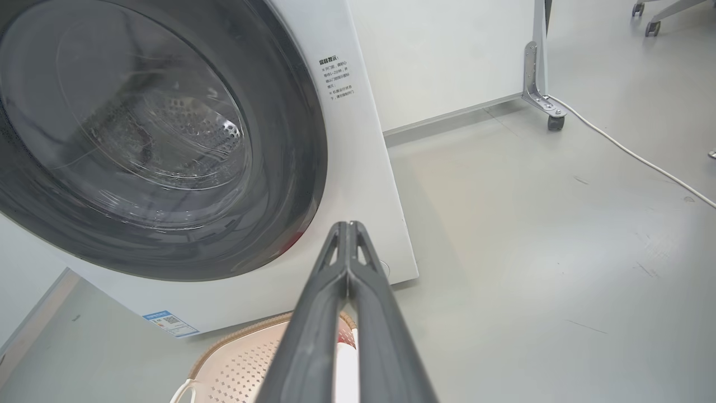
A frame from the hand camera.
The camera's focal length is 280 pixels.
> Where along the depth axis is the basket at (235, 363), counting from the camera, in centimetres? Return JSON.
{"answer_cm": 50.5}
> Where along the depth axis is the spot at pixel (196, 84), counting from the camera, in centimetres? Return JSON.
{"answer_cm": 35.6}
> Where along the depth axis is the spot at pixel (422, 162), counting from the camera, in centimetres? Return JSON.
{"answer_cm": 101.1}
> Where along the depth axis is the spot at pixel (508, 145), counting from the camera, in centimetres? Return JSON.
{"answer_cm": 91.0}
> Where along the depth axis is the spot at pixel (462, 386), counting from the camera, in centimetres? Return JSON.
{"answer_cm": 45.9}
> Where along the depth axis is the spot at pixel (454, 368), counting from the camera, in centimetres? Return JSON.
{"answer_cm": 48.3}
